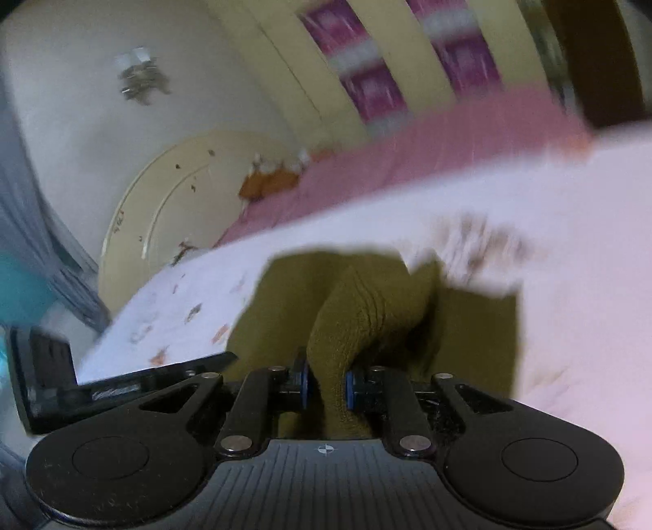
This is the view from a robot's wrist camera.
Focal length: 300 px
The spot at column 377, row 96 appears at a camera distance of 73.1 inches.
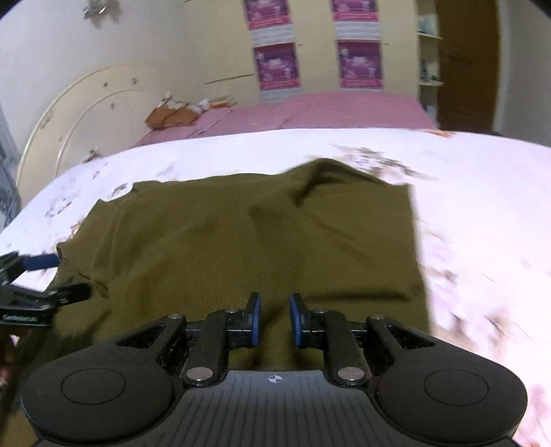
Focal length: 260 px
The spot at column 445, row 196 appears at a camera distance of 11.5 inches.
